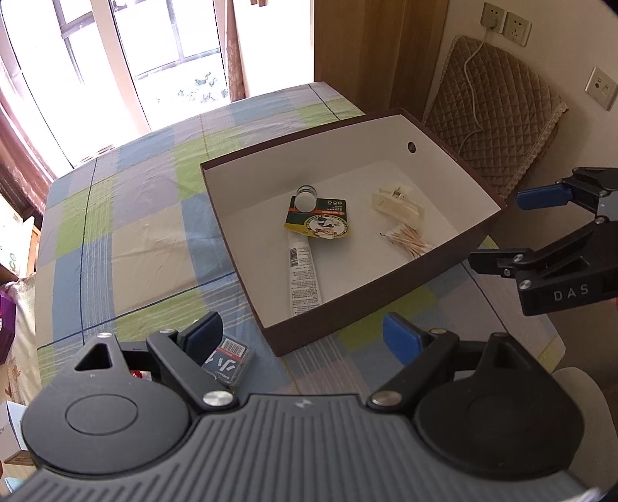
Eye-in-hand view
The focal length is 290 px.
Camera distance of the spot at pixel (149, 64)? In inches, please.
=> 87.8 inches
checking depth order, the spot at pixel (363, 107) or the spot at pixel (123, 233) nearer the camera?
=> The spot at pixel (123, 233)
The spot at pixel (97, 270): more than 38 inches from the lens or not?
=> No
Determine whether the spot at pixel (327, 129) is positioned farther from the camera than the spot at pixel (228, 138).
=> No
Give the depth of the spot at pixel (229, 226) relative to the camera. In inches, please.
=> 17.5 inches
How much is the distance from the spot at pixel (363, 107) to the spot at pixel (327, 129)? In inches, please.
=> 22.0 inches
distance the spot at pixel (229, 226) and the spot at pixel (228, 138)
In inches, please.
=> 9.6 inches
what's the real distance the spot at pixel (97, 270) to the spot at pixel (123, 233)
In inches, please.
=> 3.3 inches
